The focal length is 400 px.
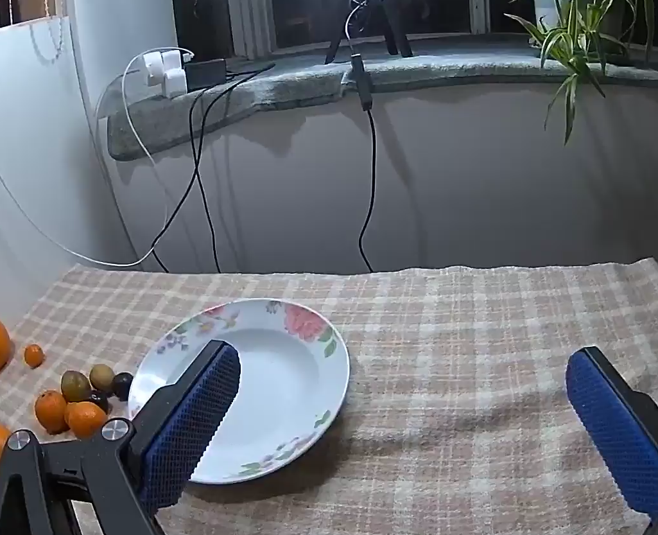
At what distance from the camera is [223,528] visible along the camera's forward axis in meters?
0.21

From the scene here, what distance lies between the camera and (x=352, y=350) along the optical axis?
0.33m

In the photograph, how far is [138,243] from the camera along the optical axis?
698mm

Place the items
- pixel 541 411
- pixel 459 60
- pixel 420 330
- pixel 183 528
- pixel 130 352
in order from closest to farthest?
1. pixel 183 528
2. pixel 541 411
3. pixel 420 330
4. pixel 130 352
5. pixel 459 60

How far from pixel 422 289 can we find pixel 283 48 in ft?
3.65

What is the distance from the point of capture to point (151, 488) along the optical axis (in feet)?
0.22

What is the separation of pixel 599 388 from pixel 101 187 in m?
0.75

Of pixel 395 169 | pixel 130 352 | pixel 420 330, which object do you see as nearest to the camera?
pixel 420 330

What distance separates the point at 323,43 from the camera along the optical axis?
3.721 feet

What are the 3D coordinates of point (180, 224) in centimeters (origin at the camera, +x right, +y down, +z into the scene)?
(-25.9, -6.9, 64.7)

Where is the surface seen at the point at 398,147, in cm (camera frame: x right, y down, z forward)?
(8.7, -15.3, 48.3)

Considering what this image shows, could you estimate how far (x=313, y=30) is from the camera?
44.00 inches

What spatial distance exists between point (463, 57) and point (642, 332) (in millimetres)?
402

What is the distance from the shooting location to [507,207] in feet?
1.61

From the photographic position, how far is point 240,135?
1.730ft

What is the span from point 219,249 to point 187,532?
49.8 centimetres

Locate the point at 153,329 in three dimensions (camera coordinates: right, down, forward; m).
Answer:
(-0.192, 0.068, 0.395)

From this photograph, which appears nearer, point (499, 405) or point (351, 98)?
point (499, 405)

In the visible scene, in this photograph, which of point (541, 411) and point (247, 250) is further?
point (247, 250)

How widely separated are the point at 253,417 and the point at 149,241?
0.52 meters

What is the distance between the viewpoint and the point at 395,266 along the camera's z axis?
0.59 meters

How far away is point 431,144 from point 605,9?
0.27 meters

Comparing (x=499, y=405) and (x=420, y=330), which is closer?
(x=499, y=405)
